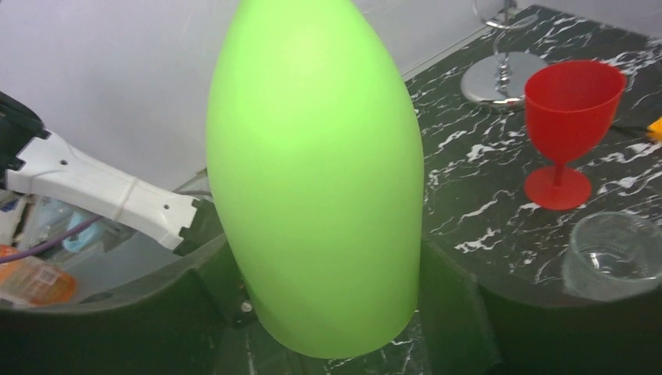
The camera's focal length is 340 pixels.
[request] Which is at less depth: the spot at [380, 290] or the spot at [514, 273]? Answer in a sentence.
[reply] Depth-wise, of the spot at [380, 290] and the spot at [514, 273], the nearer is the spot at [380, 290].
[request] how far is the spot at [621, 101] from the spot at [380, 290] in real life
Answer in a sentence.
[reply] The Euclidean distance from the spot at [380, 290] to the spot at [621, 101] measures 59.0 cm.
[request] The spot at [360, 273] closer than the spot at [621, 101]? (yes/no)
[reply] yes
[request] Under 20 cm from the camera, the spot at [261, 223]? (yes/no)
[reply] yes
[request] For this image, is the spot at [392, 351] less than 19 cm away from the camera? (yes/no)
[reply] no
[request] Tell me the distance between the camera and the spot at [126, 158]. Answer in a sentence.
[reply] Relative to the camera, the spot at [126, 158] sits at a depth of 70.4 cm.
